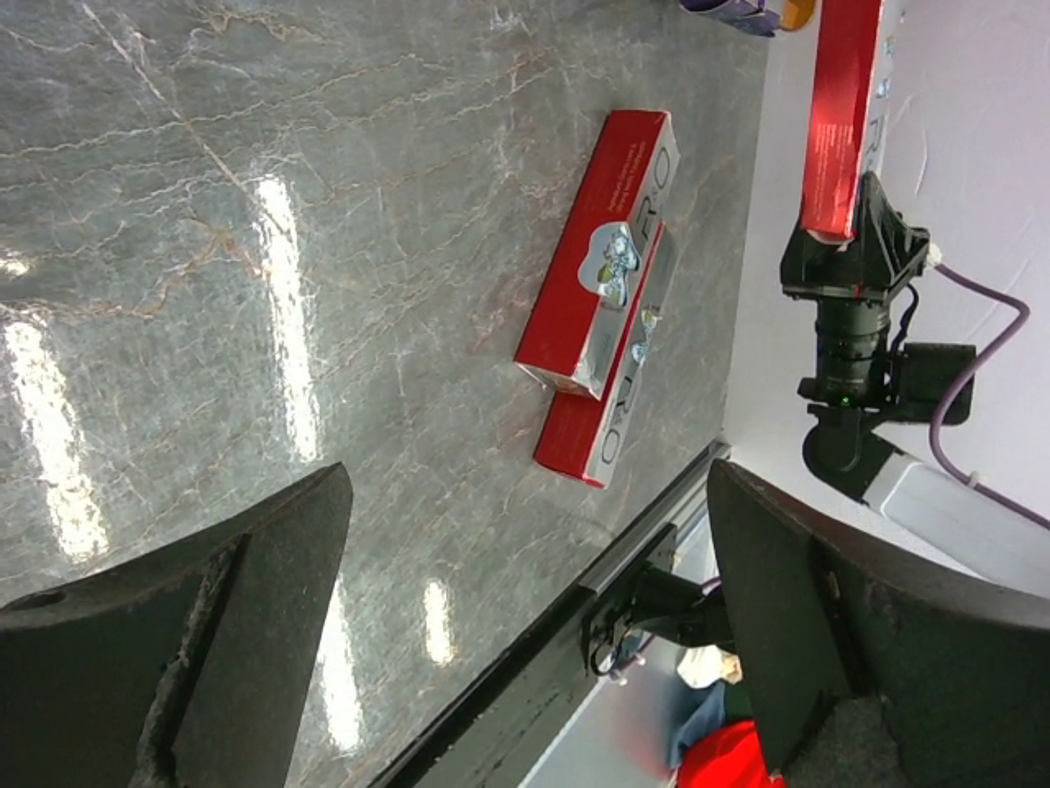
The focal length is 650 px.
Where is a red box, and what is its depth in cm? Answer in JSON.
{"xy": [855, 45], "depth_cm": 39.9}
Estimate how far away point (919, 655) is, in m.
0.07
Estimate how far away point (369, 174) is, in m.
0.28
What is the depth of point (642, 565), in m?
0.64
